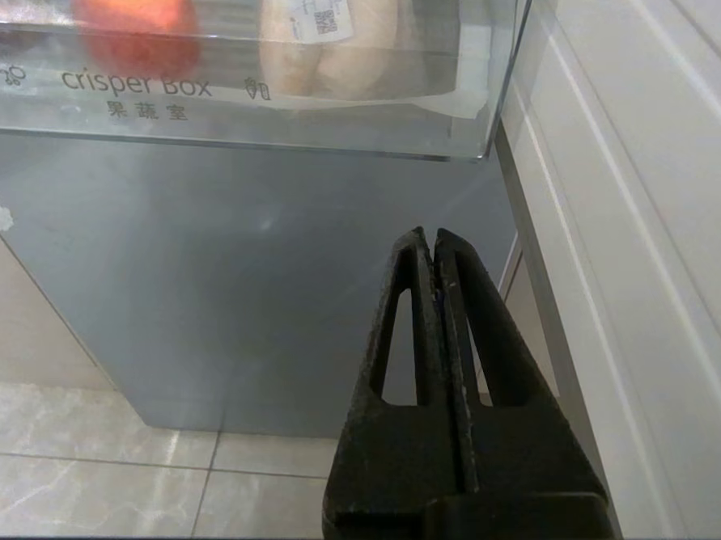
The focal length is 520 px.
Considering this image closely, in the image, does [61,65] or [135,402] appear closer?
[61,65]

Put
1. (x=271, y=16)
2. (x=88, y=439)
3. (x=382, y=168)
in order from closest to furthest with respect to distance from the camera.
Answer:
(x=271, y=16), (x=382, y=168), (x=88, y=439)

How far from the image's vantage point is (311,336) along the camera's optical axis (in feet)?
2.600

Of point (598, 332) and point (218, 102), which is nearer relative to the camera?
point (598, 332)

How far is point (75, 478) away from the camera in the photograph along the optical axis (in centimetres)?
103.7

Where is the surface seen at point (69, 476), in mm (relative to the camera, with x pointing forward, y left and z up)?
(1039, 560, -399)

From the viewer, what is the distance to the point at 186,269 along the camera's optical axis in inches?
27.16

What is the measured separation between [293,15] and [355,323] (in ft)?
1.662

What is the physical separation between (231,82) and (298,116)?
0.155ft

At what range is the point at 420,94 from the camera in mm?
340

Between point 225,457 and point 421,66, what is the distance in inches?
37.07

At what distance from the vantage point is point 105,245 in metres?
0.664

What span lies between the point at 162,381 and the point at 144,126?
0.662 m

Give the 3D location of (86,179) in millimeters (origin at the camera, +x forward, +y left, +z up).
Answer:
(583, 298, 99)

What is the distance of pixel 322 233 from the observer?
2.036ft

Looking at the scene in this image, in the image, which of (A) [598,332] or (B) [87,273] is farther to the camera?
(B) [87,273]

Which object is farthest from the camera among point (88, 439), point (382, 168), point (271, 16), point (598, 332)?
point (88, 439)

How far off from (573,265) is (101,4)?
313 millimetres

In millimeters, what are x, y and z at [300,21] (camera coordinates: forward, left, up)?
(310, 35, 148)

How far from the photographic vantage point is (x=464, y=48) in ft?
1.032

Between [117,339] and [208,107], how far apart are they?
0.591 m

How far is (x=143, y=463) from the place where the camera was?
1056 mm

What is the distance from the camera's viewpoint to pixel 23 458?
106.0cm
